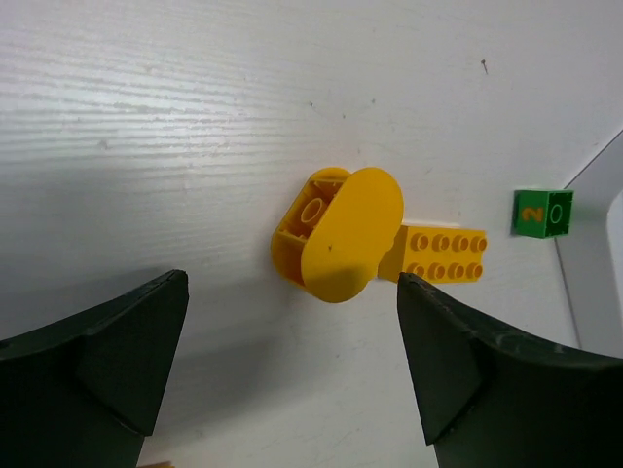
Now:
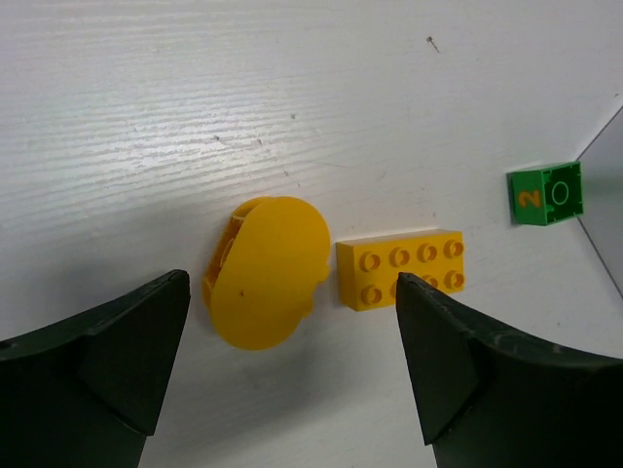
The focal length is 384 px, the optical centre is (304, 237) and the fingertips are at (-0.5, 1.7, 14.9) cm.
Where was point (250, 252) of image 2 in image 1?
[344, 210]
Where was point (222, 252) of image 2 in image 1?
[302, 210]
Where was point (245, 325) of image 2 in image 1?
[327, 277]
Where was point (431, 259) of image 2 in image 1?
[463, 249]
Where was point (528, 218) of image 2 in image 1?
[527, 231]
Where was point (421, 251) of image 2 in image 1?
[457, 241]
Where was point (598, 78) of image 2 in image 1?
[587, 127]
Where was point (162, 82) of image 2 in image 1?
[276, 40]
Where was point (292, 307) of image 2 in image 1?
[364, 270]
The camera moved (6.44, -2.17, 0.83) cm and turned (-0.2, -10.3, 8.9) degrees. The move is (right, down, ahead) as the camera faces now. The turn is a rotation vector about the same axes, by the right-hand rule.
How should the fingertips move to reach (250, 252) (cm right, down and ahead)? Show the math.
Same point in image 1: (344, 210)
Lens distortion: small
Corrected for the turn = (344, 210) rotated by (0.2, 10.3, -8.9) degrees = (411, 196)
Disparity in x = 411 - 250 = 161 px
Pixels from centre = 411 - 304 = 107 px
Depth = (focal length * move right - pixels from centre * move ahead) / disparity = (384 * 6.44 - 107 * 0.83) / 161 = (2472.96 - 88.81) / 161 = 2384.15 / 161 = 14.8 cm
Right of the camera = (x - centre x) * depth / focal length = (250 - 304) * 14.8 / 384 = -2.1 cm
Down from the camera = (y - centre y) * depth / focal length = (252 - 237) * 14.8 / 384 = 0.6 cm
From the fingertips = (right, down, depth) - fingertips = (-2.1, 0.6, 14.8) - (-0.5, 1.7, 14.9) = (-1.6, -1.1, -0.1) cm
Between the fingers? maybe
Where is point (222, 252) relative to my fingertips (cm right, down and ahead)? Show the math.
Same point in image 1: (302, 210)
Lens distortion: small
Corrected for the turn = (302, 210) rotated by (0.2, 10.3, -8.9) degrees = (367, 203)
Disparity in x = 367 - 222 = 145 px
Pixels from centre = 367 - 304 = 63 px
Depth = (focal length * move right - pixels from centre * move ahead) / disparity = (384 * 6.44 - 63 * 0.83) / 145 = (2472.96 - 52.29) / 145 = 2420.67 / 145 = 16.7 cm
Right of the camera = (x - centre x) * depth / focal length = (222 - 304) * 16.7 / 384 = -3.6 cm
Down from the camera = (y - centre y) * depth / focal length = (252 - 237) * 16.7 / 384 = 0.7 cm
From the fingertips = (right, down, depth) - fingertips = (-3.6, 0.7, 16.7) - (-0.5, 1.7, 14.9) = (-3.1, -1.0, 1.8) cm
Between the fingers? no
